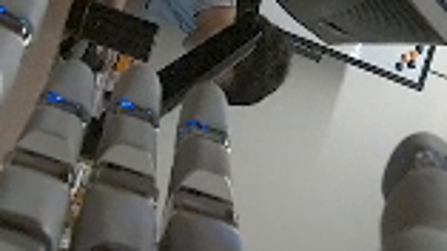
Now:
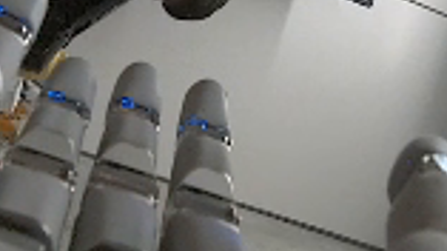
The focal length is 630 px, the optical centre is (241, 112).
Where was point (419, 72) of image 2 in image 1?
out of view
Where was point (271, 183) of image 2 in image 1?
out of view
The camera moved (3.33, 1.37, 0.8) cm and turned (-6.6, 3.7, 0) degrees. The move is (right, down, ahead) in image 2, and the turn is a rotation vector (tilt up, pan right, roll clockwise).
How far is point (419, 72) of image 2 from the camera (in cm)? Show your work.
In image 1: out of view, so can't triangulate
Depth ≈ 226.0 cm
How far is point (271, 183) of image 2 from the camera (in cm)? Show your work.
In image 1: out of view, so can't triangulate
Depth ≈ 223.9 cm
